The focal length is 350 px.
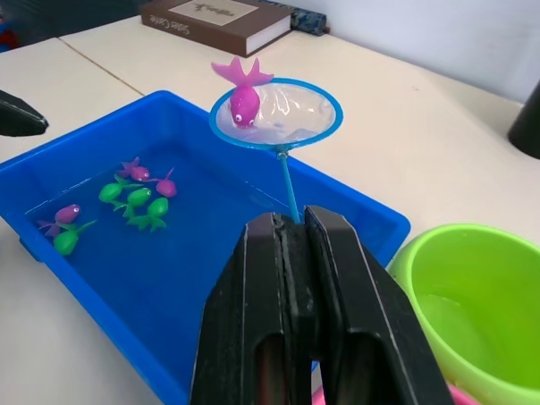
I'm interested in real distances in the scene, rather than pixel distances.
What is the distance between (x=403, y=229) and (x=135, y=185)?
25.1 centimetres

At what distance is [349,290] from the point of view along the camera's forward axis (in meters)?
0.061

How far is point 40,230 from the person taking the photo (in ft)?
1.017

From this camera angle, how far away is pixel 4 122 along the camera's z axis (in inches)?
7.74

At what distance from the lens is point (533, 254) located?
0.223 metres

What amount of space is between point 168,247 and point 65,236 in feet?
0.286

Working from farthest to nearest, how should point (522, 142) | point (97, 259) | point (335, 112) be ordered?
point (522, 142) > point (97, 259) > point (335, 112)

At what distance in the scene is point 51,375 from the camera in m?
0.242

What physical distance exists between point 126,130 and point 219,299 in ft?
1.108

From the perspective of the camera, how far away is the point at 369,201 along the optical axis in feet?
0.907

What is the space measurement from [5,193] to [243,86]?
23.4 centimetres

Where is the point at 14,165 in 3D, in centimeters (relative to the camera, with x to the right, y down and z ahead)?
(-21.6, -3.1, 29.5)

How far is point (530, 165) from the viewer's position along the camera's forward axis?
17.03 inches

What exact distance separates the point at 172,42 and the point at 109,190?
1.442ft

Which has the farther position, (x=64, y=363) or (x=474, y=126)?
(x=474, y=126)

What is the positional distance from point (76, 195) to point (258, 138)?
23.2 centimetres

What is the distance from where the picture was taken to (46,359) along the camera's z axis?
24.9 cm

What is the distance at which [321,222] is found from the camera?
0.077m

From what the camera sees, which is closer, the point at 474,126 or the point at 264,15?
the point at 474,126

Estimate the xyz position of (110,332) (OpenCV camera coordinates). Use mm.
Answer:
(-94, 76, 206)

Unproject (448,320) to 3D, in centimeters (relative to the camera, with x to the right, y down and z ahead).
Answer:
(13.3, 8.8, 25.8)

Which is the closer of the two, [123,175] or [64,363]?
[64,363]

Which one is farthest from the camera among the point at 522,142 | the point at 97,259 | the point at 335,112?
the point at 522,142
